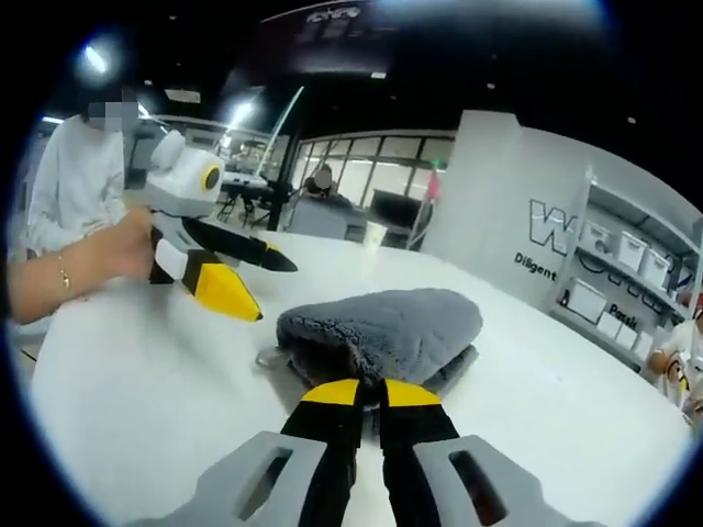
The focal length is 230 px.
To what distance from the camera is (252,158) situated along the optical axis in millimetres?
4285

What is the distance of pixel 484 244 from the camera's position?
7.833 feet

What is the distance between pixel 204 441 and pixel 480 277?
9.086 feet

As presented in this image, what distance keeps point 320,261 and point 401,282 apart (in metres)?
0.182

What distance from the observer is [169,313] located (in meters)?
0.170

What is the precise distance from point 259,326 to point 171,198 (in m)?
0.152

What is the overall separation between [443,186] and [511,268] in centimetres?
128.4

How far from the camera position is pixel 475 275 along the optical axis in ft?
8.180

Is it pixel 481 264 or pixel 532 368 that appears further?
pixel 481 264

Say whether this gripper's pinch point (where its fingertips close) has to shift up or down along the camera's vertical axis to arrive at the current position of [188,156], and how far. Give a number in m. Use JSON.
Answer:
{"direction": "up", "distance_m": 0.159}

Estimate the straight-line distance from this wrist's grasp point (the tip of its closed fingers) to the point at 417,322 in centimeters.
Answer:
4.9

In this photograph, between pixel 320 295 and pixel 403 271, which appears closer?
pixel 320 295

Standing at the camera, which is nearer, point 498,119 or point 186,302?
point 186,302

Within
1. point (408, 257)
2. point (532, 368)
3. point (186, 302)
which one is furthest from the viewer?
point (408, 257)

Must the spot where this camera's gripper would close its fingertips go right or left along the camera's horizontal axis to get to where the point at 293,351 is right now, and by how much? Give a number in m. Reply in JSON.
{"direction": "left", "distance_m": 0.065}

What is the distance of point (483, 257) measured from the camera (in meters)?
2.411

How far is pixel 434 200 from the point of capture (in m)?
2.580

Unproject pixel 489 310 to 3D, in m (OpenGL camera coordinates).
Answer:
(0.313, -0.091, -0.517)

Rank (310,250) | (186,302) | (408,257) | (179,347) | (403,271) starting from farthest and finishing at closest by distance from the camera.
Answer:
(408,257), (403,271), (310,250), (186,302), (179,347)

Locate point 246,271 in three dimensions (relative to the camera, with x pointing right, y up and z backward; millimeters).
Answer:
(-179, 3, -323)

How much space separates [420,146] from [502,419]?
4.270 meters

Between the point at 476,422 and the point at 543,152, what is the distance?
2973mm

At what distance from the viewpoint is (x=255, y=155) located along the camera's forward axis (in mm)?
4294

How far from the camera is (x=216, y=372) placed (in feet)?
0.457

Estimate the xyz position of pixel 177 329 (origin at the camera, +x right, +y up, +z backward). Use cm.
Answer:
(-17.2, -5.2, -15.8)

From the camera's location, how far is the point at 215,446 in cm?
8.6

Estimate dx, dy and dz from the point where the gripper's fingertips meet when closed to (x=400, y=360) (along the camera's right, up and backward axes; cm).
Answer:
(0.9, 0.7, 0.6)
